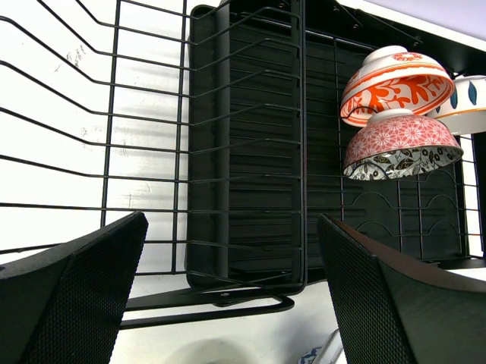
Along the approach direction, how far is the pink floral bowl at pixel (400, 143) past the fingertips? A rough figure will do. Spell it out. -> twelve centimetres
Give the horizontal offset in the image from the fingertips to the black dish rack at pixel (262, 212). A rough figure will do. Spell it out. -> right: three centimetres
Give the along-axis distance from the fingertip plane to the black dish rack at pixel (262, 212). A rough figure will do. Spell it out. -> eleven centimetres
Would you say the pink floral bowl at pixel (400, 143) is left or right of the gripper? -> right
